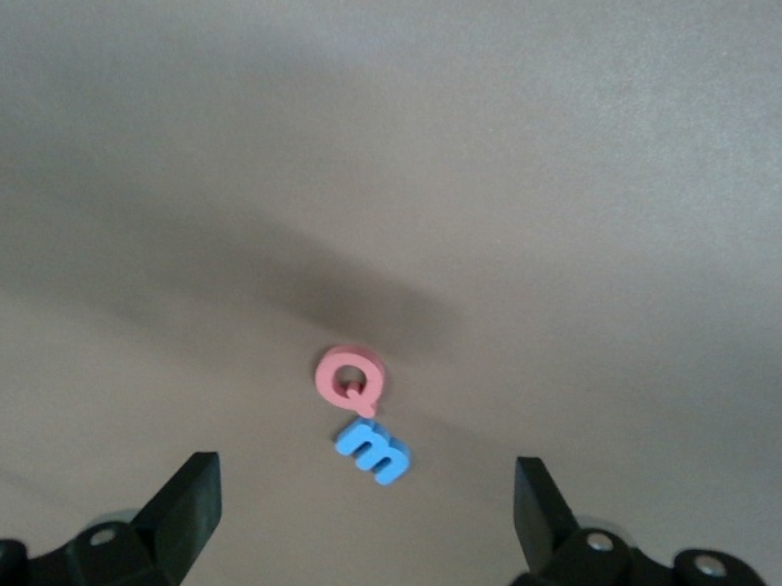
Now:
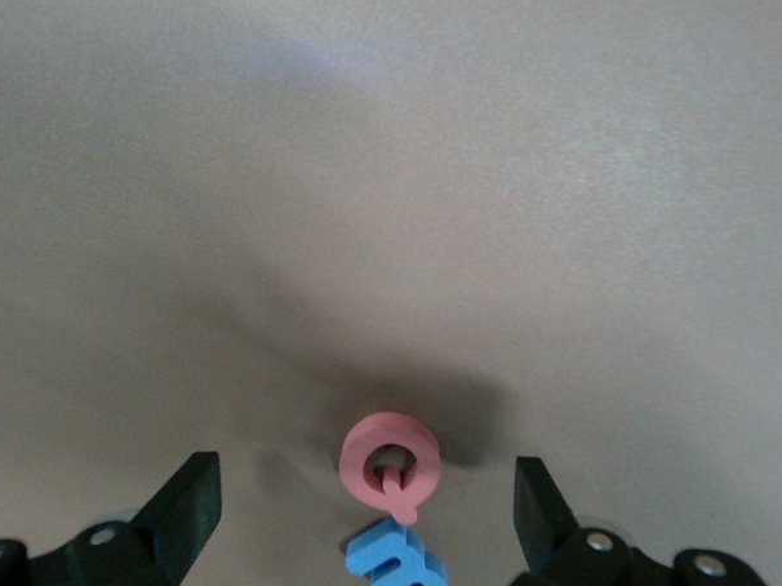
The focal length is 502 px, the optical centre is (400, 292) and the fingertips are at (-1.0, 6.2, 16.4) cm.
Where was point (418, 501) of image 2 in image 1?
[373, 401]
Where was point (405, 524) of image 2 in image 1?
[369, 417]
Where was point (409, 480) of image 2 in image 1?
[363, 387]
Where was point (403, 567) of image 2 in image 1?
[374, 447]
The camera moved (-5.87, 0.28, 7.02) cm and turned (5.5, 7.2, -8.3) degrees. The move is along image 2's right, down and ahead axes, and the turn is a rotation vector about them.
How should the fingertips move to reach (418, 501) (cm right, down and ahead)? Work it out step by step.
In image 1: (373, 401)
Lens distortion: small
With the camera's turn undone = (373, 401) rotated by (-5.5, -7.2, 8.3) degrees = (288, 445)
Parallax in x = 288 - 418 = -130 px
Pixels from centre = 288 - 400 = -112 px
Depth = (focal length × move right - pixels from centre × move ahead) / parallax = (502 × (-5.87) - (-112) × 7.02) / (-130) = (-2946.74 - (-786.24)) / (-130) = -2160.5 / (-130) = 16.6 cm
Right of the camera = (x - centre x) × depth / focal length = (418 - 400) × 16.6 / 502 = 0.6 cm
Down from the camera = (y - centre y) × depth / focal length = (501 - 292) × 16.6 / 502 = 6.9 cm
From the fingertips = (right, down, depth) - fingertips = (0.6, 6.9, 16.6) - (-1.0, 6.2, 16.4) = (1.6, 0.7, 0.2) cm
Would the fingertips close on that exact spot? yes
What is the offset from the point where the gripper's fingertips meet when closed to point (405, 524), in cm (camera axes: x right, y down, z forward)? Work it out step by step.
In image 1: (369, 417)
Lens distortion: small
With the camera's turn undone = (369, 417) rotated by (-5.5, -7.2, 8.3) degrees = (281, 461)
Parallax in x = 281 - 405 = -124 px
Pixels from centre = 281 - 400 = -119 px
Depth = (focal length × move right - pixels from centre × move ahead) / parallax = (502 × (-5.87) - (-119) × 7.02) / (-124) = (-2946.74 - (-835.38)) / (-124) = -2111.36 / (-124) = 17.0 cm
Right of the camera = (x - centre x) × depth / focal length = (405 - 400) × 17.0 / 502 = 0.2 cm
Down from the camera = (y - centre y) × depth / focal length = (524 - 292) × 17.0 / 502 = 7.9 cm
From the fingertips = (right, down, depth) - fingertips = (0.2, 7.9, 17.0) - (-1.0, 6.2, 16.4) = (1.2, 1.7, 0.6) cm
Would the fingertips close on that exact spot? no
